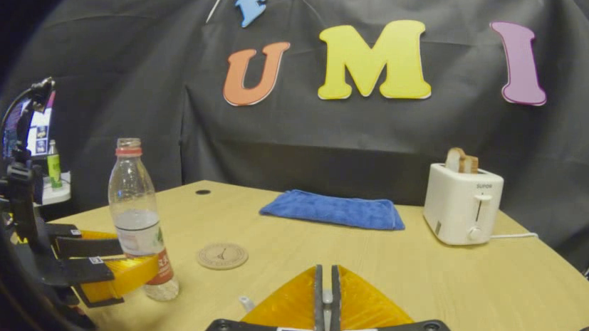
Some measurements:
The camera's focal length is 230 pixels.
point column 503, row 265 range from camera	22.9 cm.
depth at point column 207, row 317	20.0 cm.
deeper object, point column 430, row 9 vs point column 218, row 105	Point column 218, row 105.
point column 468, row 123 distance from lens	46.3 cm.
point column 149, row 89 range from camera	94.0 cm.
